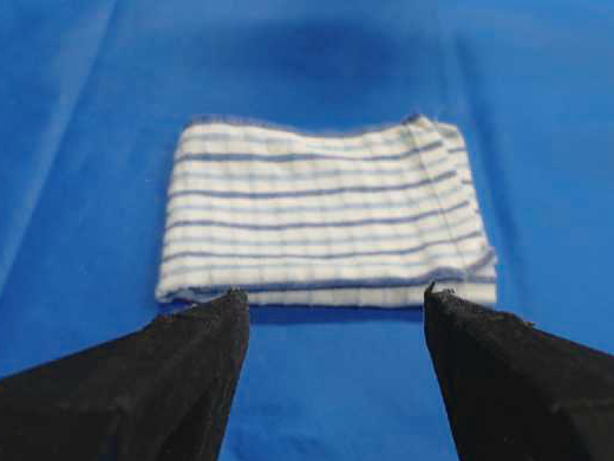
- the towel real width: 18.3 cm.
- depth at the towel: 44.5 cm.
